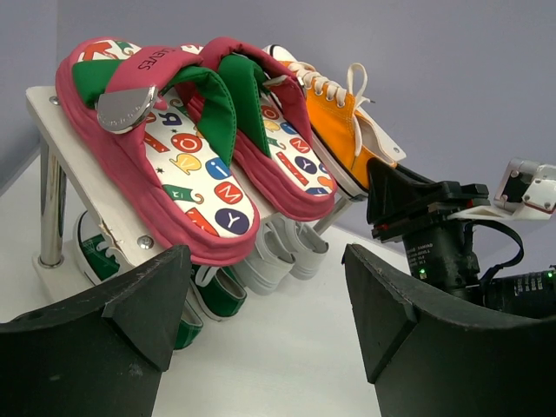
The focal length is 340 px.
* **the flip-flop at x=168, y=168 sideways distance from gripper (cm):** left: 8
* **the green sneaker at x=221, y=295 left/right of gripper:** left
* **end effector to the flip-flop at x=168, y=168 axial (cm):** 10
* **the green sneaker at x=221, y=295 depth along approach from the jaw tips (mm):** 141
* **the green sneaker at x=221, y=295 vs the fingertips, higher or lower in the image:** lower
